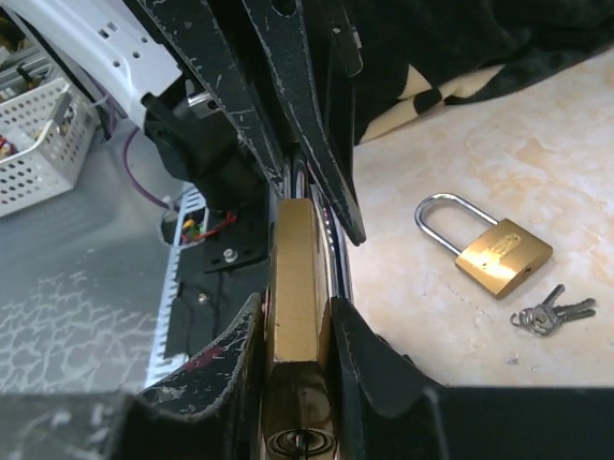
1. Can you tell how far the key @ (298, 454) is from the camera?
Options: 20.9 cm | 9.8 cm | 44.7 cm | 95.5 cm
9.8 cm
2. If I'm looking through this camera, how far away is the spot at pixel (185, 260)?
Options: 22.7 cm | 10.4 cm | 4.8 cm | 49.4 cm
49.4 cm
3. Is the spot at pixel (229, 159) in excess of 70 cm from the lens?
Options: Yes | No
No
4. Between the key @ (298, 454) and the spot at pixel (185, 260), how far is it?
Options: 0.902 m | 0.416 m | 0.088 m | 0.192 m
0.416 m
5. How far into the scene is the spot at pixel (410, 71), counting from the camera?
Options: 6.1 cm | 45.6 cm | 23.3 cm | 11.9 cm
45.6 cm
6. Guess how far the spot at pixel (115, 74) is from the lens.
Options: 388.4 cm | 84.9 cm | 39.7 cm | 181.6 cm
39.7 cm
